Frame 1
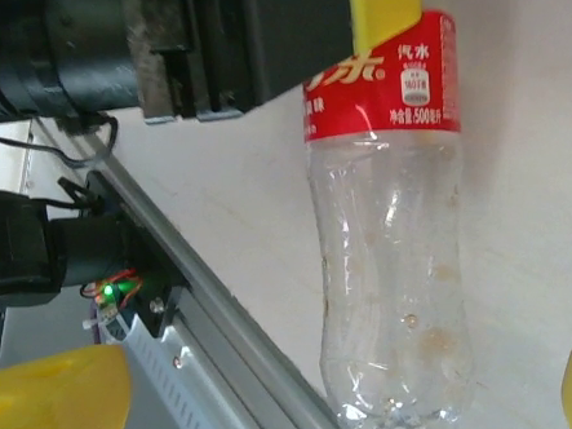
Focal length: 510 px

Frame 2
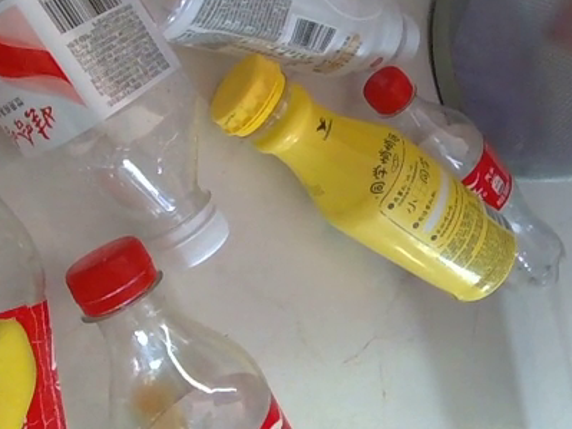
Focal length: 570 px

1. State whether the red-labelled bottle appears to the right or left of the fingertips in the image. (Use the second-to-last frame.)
right
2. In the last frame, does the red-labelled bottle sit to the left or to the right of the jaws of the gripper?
left
